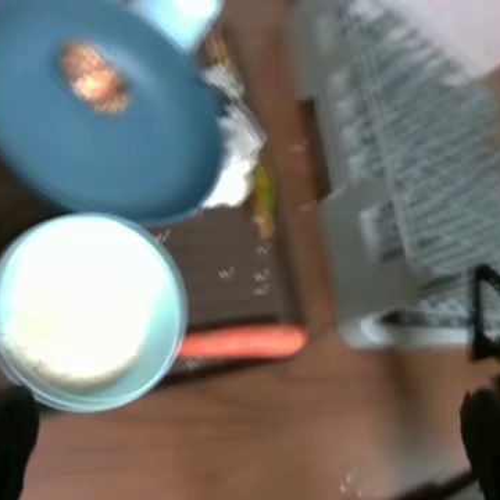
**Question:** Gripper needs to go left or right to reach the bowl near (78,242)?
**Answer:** left

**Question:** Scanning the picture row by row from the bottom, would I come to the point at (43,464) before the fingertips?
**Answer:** yes

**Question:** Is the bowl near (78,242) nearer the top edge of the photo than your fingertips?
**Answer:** yes

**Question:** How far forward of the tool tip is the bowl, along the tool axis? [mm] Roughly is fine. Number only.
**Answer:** 198

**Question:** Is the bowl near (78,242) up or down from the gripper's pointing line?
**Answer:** down

